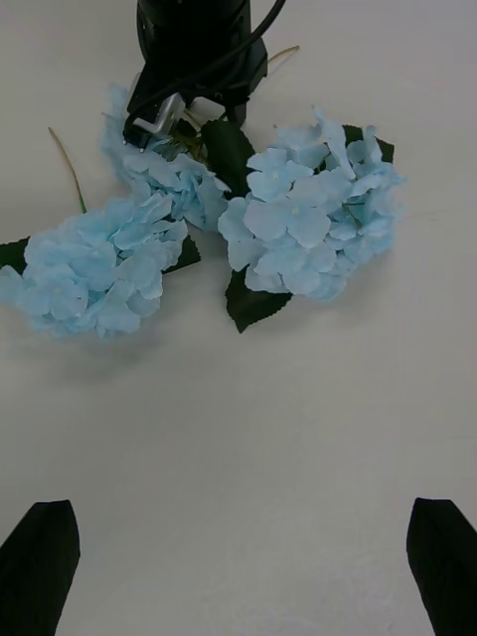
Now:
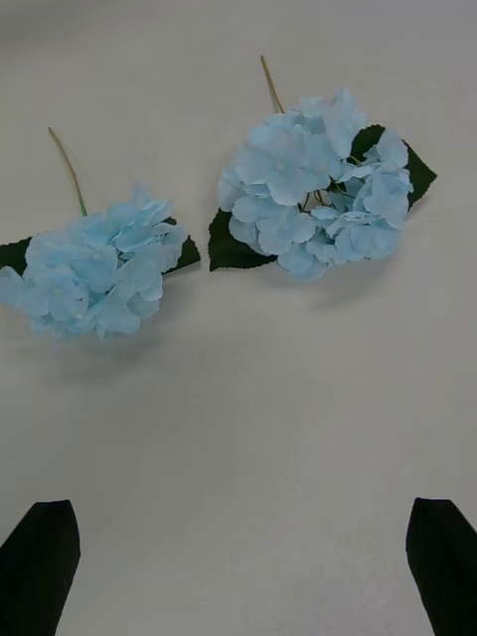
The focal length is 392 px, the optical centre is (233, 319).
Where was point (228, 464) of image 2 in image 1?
[229, 463]
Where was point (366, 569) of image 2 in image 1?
[369, 569]
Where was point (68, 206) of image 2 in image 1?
[67, 205]
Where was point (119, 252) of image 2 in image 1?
[118, 251]
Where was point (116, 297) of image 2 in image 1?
[116, 295]
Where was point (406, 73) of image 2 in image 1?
[406, 69]
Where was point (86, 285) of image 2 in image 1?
[86, 284]
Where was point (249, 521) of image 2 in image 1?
[251, 520]
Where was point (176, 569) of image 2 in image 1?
[177, 570]
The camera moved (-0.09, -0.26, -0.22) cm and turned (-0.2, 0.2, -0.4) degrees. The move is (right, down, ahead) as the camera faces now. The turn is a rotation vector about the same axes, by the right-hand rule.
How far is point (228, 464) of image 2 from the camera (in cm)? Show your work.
Match in image 1: (229, 463)
Lens distortion: small
Corrected for the turn = (229, 463) rotated by (0.2, -0.2, 0.4) degrees = (227, 461)
Shift in y = 461 − 464 = -3 px, too small to triangulate
Estimated depth ≈ 32.5 cm
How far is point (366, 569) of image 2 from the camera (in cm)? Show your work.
Match in image 1: (369, 569)
Lens distortion: small
Corrected for the turn = (369, 569) rotated by (0.2, -0.2, 0.4) degrees = (365, 568)
Shift in x = 365 − 366 = -1 px, too small to triangulate
Estimated depth ≈ 29.5 cm
